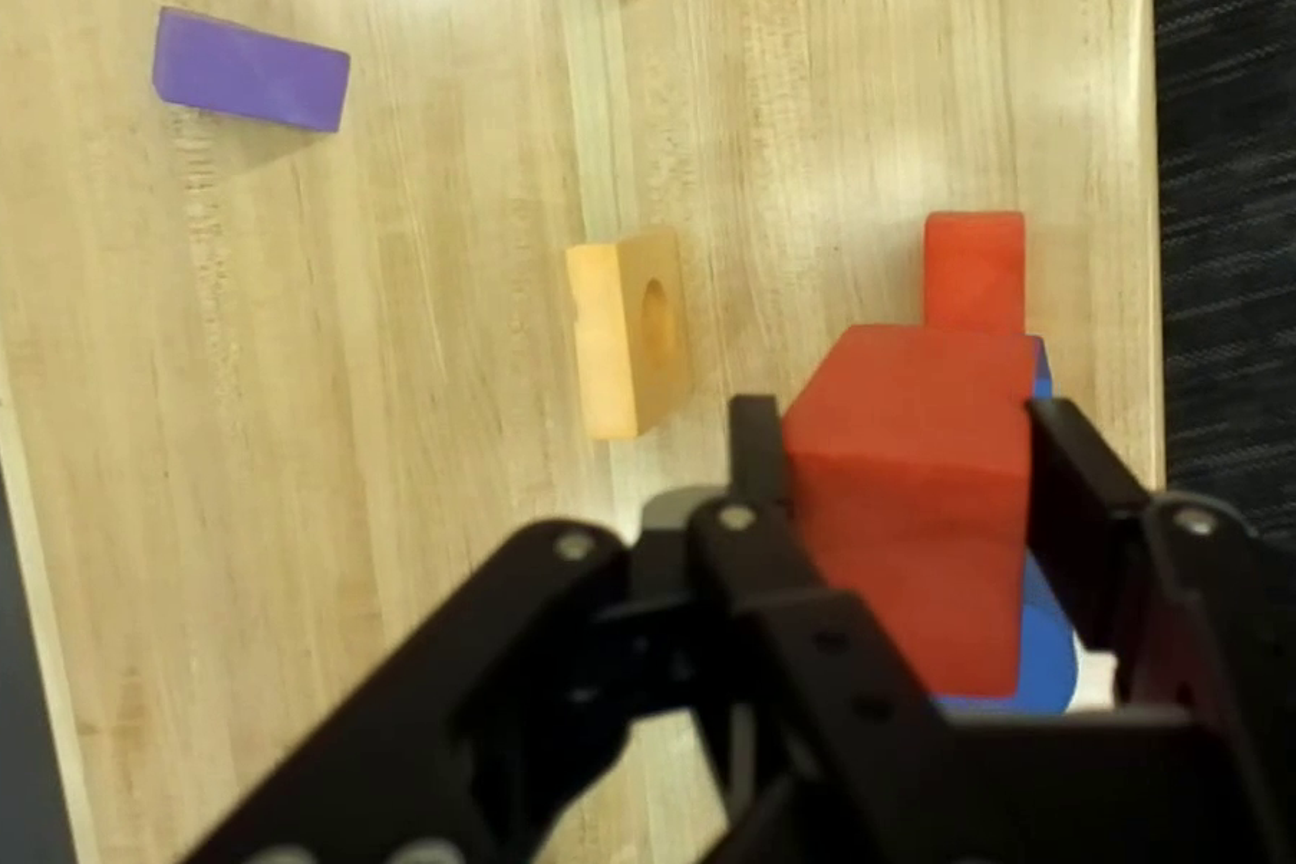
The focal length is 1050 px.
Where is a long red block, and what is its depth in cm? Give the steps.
Position in the image: (973, 269)
Endpoints: (923, 272), (1025, 272)
Apparent size = 1025 - 923 = 102 px
True size ≈ 3.7 cm
Depth = focal length · true size / apparent size = 1050 · 3.7 / 102 = 38.1 cm
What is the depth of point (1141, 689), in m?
0.121
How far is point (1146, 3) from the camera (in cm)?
39.6
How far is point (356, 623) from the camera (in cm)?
53.9
